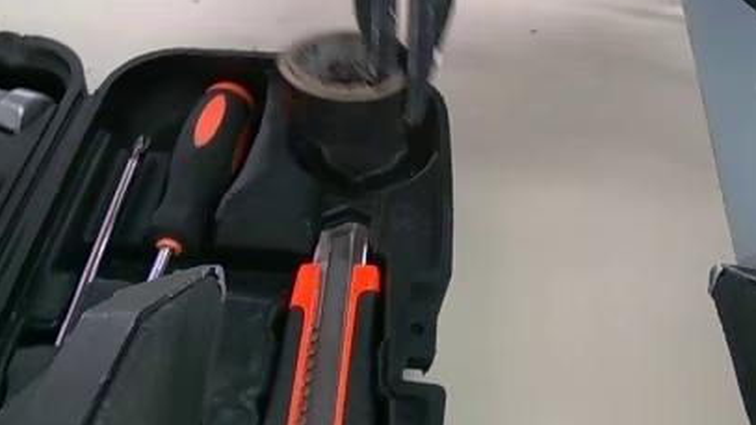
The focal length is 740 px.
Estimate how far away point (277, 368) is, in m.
0.23
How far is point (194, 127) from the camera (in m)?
0.28
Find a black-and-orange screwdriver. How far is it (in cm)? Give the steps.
Location: (218, 130)
Edges: (170, 172), (224, 194)
Span in pixels = sqrt((224 - 170)^2 + (194 - 172)^2) = 58 px
True span: about 2.1 cm
Distance from the camera = focal length * true span / span in pixels = 740 * 2.1 / 58 = 26.8 cm
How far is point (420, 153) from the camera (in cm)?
28.1
